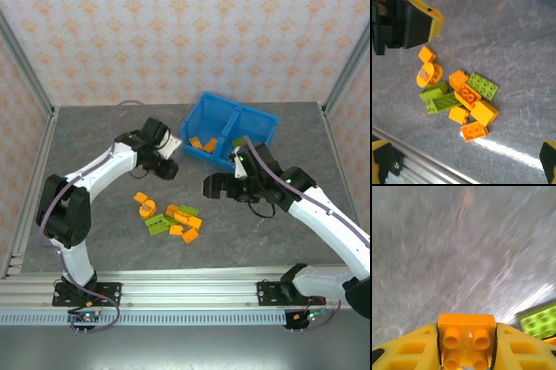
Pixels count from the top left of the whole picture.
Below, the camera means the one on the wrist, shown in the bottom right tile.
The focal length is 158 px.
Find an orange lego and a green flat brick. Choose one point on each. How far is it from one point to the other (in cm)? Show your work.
Orange lego: at (467, 323), depth ≈ 8.6 cm
Green flat brick: at (549, 317), depth ≈ 17.5 cm
Difference across the image ≈ 9.7 cm
Depth difference = 17.5 - 8.6 = 8.9 cm
Distance = sqrt(difference across the image^2 + depth difference^2) = sqrt(9.7^2 + 8.9^2) = 13.2 cm
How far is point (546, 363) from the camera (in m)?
0.06
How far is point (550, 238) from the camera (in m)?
0.18
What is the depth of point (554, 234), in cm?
17.7
